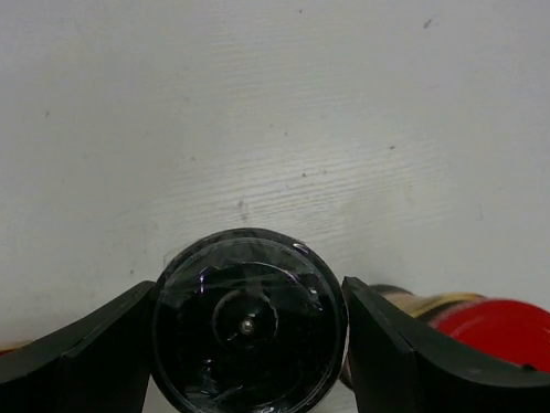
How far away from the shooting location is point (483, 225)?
286 millimetres

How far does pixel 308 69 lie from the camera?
0.950 feet

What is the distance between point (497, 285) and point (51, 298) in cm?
27.9

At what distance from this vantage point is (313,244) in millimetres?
272

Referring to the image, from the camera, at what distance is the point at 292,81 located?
0.287 metres

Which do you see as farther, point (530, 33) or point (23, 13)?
point (530, 33)

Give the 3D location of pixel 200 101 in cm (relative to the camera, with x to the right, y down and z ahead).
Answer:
(-4.7, -6.6, 27.9)

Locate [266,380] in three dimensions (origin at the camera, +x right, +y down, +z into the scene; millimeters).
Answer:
(-2, 51, 124)

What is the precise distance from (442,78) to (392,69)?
3.5cm

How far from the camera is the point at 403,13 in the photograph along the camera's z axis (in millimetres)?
303

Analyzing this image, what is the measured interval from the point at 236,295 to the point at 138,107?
0.617 ft

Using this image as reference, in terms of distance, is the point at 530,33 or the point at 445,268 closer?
the point at 445,268

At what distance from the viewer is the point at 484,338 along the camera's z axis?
0.139 m

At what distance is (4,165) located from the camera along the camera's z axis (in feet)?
0.853

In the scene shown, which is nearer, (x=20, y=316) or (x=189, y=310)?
(x=189, y=310)

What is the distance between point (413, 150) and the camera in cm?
28.9

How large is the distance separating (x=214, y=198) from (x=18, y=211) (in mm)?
119
